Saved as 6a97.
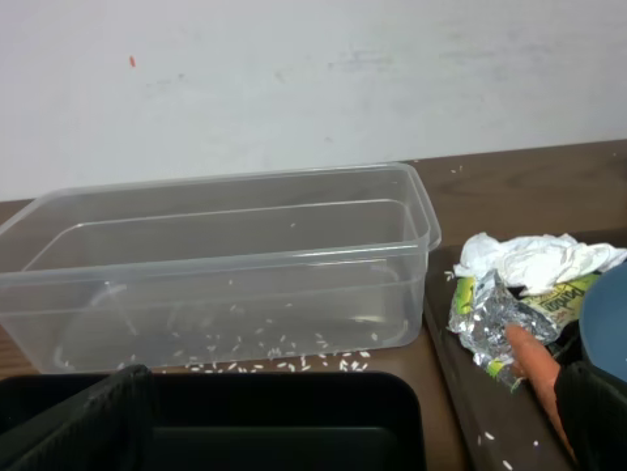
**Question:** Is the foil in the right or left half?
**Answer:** right

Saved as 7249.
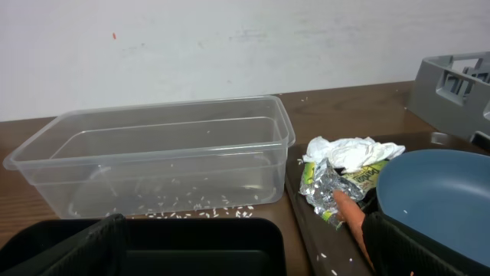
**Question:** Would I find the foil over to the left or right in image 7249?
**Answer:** right

